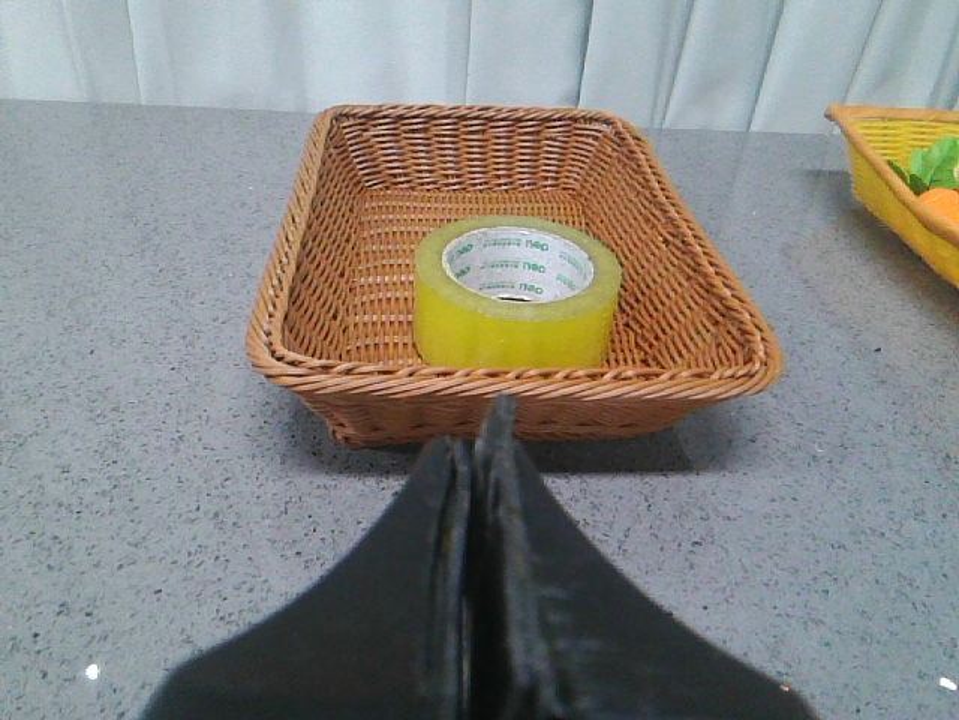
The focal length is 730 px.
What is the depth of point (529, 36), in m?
0.712
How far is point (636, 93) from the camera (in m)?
0.752
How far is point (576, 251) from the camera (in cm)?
41.1
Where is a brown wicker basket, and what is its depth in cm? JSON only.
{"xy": [343, 381], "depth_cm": 29.8}
